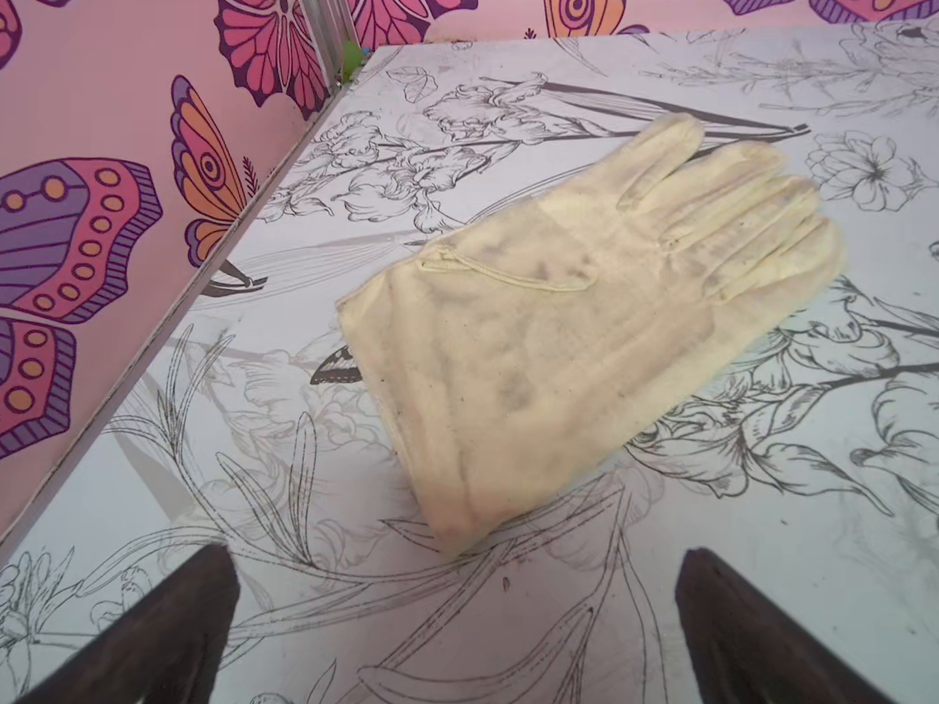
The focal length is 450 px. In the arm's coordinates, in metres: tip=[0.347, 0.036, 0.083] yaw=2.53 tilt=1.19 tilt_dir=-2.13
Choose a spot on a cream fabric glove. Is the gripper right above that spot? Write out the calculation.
Cream fabric glove: pixel (568, 353)
Spot straight below the gripper: (489, 633)
Error right in the image ~ 0.041 m
Error up in the image ~ 0.095 m
Image right, in the arm's axes = (cos(yaw), sin(yaw)) = (cos(2.53), sin(2.53)) = (-0.819, 0.574)
Image up, in the arm's axes = (-sin(yaw), cos(yaw)) = (-0.574, -0.819)
Move = error right * image right + error up * image up = 0.041 * (-0.819, 0.574) + 0.095 * (-0.574, -0.819) = (-0.088, -0.054) m
Target = tip + move = (0.347, 0.036) + (-0.088, -0.054) = (0.259, -0.018) m
Distance to move = sqrt((-0.088)**2 + (-0.054)**2) = 0.103 m
Lined up (within 0.02 m)? 0.103 >= 0.02, so no
